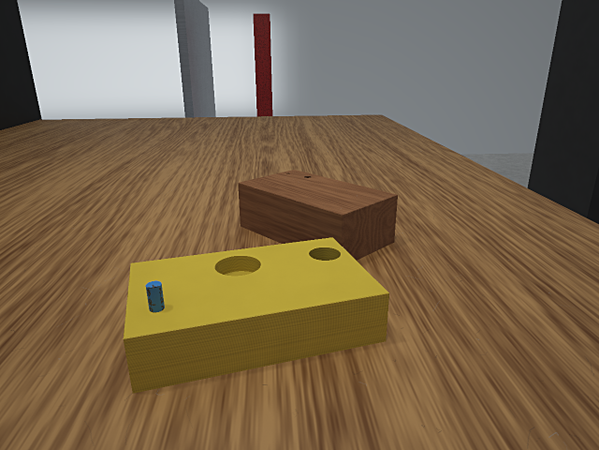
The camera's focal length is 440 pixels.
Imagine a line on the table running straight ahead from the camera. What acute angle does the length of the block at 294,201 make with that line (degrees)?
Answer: Approx. 44°.
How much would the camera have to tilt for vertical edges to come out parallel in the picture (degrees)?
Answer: Approx. 21°.
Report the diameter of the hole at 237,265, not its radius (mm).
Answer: Approx. 33 millimeters.
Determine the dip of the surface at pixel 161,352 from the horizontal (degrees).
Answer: Approx. 90°.
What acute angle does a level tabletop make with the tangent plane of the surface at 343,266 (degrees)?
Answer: Approx. 0°.
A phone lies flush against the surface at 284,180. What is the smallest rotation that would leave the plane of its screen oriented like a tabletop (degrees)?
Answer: Approx. 0°.
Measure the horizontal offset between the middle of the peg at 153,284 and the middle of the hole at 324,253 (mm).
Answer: Approx. 131 millimeters.
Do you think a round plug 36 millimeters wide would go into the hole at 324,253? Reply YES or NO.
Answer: NO.
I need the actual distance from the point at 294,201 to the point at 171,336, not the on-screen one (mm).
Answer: Approx. 205 millimeters.
